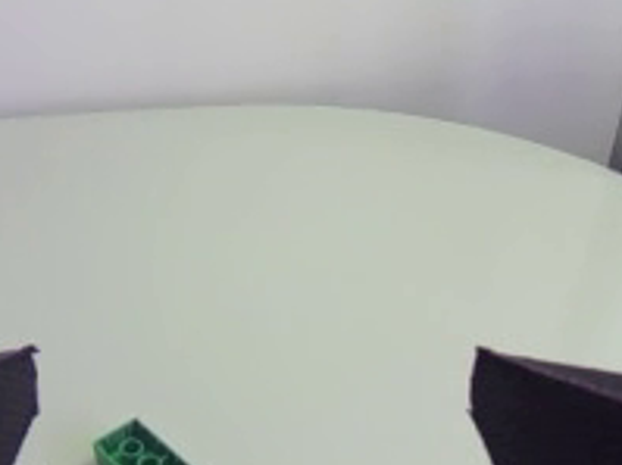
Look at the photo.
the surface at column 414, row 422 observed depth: 43 cm
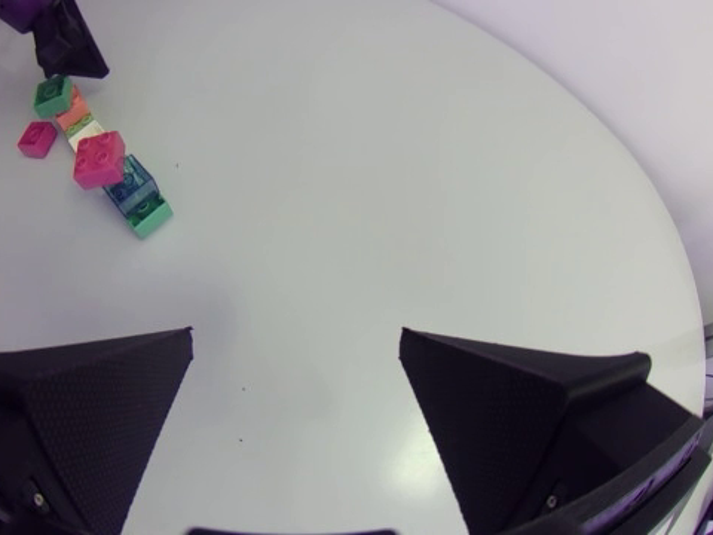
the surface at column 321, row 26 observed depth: 34 cm
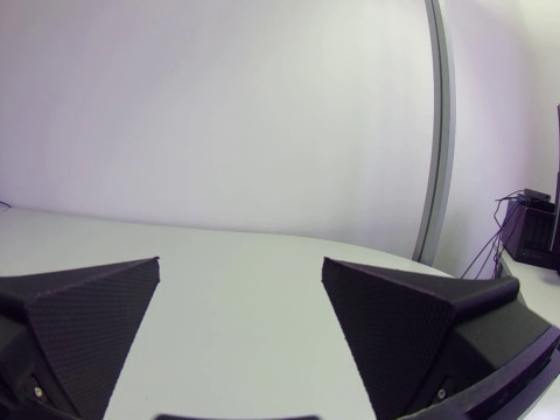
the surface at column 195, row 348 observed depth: 30 cm
